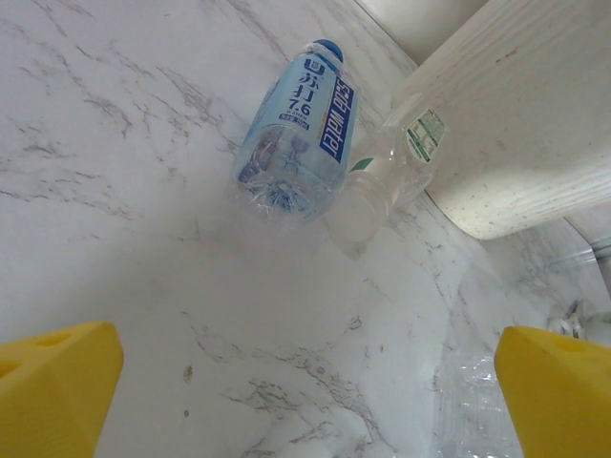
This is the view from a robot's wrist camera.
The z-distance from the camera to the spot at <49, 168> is 16.4 centimeters.
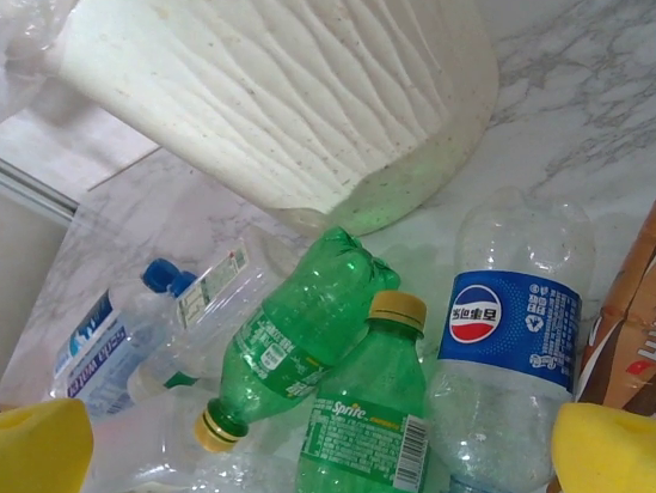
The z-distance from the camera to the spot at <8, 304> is 75.1 centimeters.
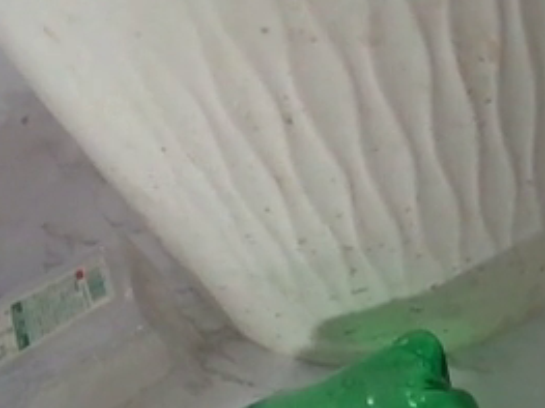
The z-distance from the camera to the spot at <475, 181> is 25.3 centimeters.
